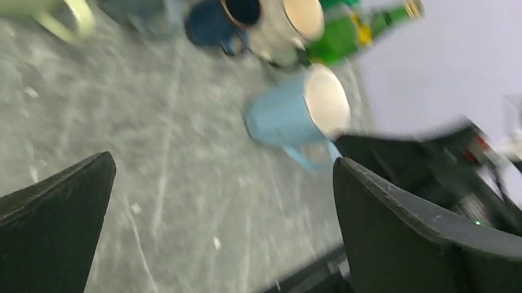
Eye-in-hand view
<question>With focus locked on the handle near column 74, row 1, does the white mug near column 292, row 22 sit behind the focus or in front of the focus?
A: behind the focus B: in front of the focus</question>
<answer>A</answer>
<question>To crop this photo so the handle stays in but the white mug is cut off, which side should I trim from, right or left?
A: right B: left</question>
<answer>A</answer>
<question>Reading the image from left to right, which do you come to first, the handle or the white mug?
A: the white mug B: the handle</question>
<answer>B</answer>
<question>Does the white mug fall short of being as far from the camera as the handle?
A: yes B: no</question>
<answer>B</answer>
